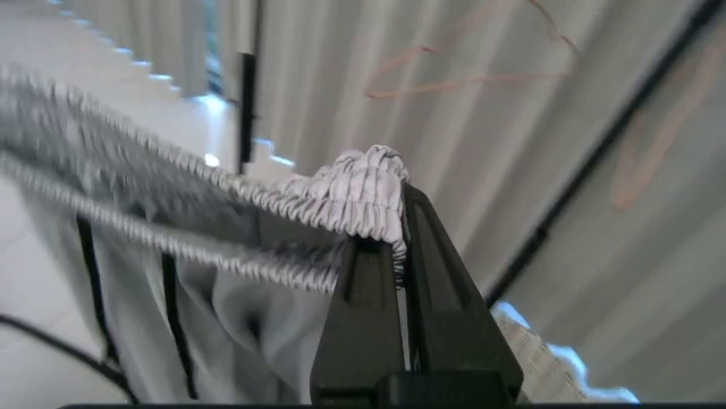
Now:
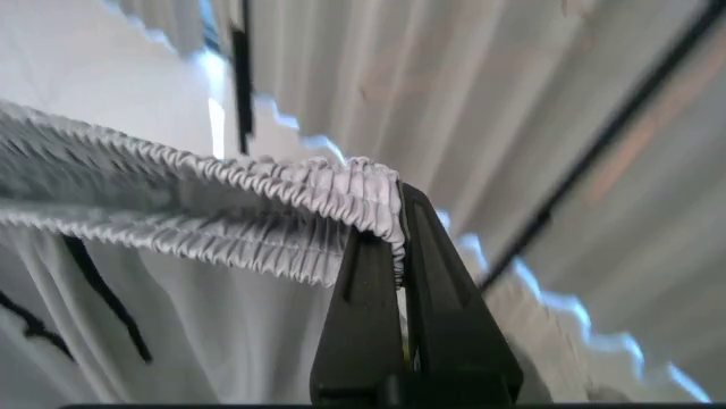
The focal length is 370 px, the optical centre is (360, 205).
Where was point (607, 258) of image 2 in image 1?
[601, 300]
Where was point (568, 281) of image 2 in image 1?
[563, 325]
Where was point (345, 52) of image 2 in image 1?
[344, 95]
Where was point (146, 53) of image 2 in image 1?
[150, 91]
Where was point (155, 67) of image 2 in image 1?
[157, 103]
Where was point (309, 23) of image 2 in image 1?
[311, 66]
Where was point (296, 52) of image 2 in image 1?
[297, 94]
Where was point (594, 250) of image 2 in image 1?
[588, 292]
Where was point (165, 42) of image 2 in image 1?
[169, 82]
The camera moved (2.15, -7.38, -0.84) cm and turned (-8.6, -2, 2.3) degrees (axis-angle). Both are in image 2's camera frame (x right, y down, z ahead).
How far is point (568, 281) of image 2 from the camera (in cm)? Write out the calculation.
Same point in image 1: (563, 325)
Lens distortion: small
Without the rotation = (563, 325) rotated by (8.6, 2, -2.3) degrees = (576, 260)
Parallax in y = 260 − 281 = -21 px
Pixels from centre = 260 − 205 = 55 px
Depth = (focal length × move down − pixels from centre × move ahead) ÷ parallax = (370 × (-7.38) − 55 × (-0.84)) ÷ (-21) = (-2730.6 − (-46.2)) ÷ (-21) = -2684.4 ÷ (-21) = 127.8 cm
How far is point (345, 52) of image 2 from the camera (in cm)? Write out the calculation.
Same point in image 1: (344, 95)
Lens distortion: small
Without the rotation = (344, 95) rotated by (8.6, 2, -2.3) degrees = (351, 32)
Parallax in y = 32 − 52 = -20 px
Pixels from centre = 32 − 205 = -173 px
Depth = (focal length × move down − pixels from centre × move ahead) ÷ parallax = (370 × (-7.38) − (-173) × (-0.84)) ÷ (-20) = (-2730.6 − 145.32) ÷ (-20) = -2875.92 ÷ (-20) = 143.8 cm
